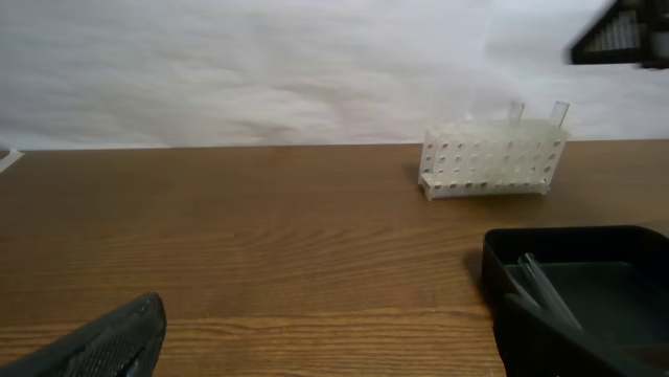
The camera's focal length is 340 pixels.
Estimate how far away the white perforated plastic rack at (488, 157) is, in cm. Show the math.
True size ≈ 18.0 cm
Edge pixels: (423, 154), (563, 146)
Size in the image = √((563 − 423)² + (154 − 146)²) = 140 px
Distance from the camera = focal length × true size ÷ size in the image = 340 × 18.0 ÷ 140 = 43.7 cm
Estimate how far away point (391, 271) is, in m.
0.353
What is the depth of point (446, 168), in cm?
45.0
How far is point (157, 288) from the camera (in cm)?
33.4
